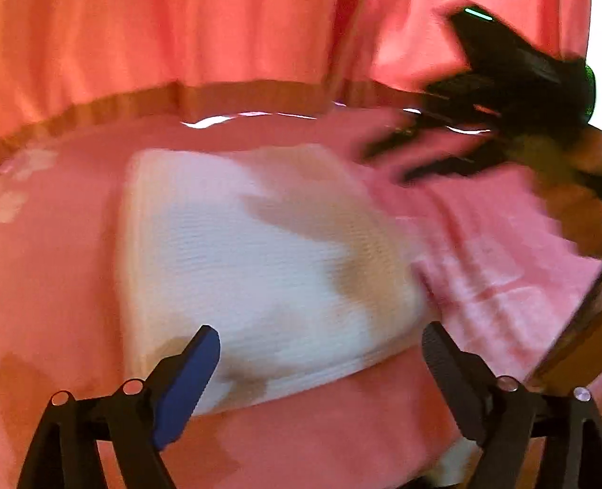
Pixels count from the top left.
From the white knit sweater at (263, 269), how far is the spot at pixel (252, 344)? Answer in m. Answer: 0.051 m.
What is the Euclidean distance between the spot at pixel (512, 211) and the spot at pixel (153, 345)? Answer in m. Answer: 0.571 m.
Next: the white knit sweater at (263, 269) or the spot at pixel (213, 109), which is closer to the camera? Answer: The white knit sweater at (263, 269).
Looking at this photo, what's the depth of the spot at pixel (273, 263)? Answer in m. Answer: 0.198 m.
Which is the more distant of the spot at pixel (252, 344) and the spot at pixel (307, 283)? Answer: The spot at pixel (307, 283).
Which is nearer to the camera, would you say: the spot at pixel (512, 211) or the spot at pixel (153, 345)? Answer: The spot at pixel (153, 345).
